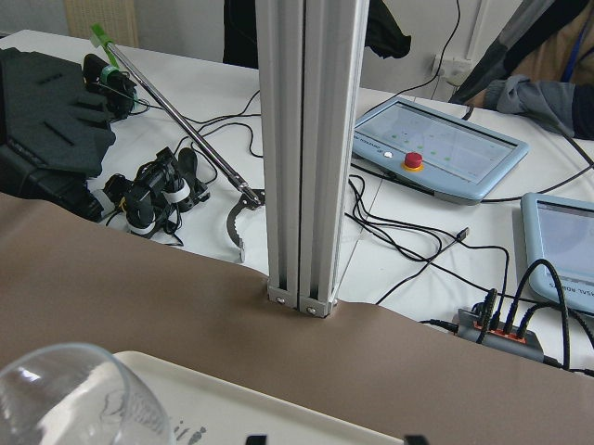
**Given the surface at (152, 295) and the surface at (429, 377), return the one closer to the camera. Format: JSON**
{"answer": "surface at (429, 377)"}

**How far does the surface at (34, 345) lie from the point of view of this shot, in centimetres? Format: JSON**
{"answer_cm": 40.2}

**Tell me: the surface at (62, 334) or the surface at (182, 174), which is nearer the camera? Format: JSON**
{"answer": "surface at (62, 334)"}

**The surface at (141, 336) and the surface at (214, 137): which is further from the camera? Format: JSON**
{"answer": "surface at (214, 137)"}

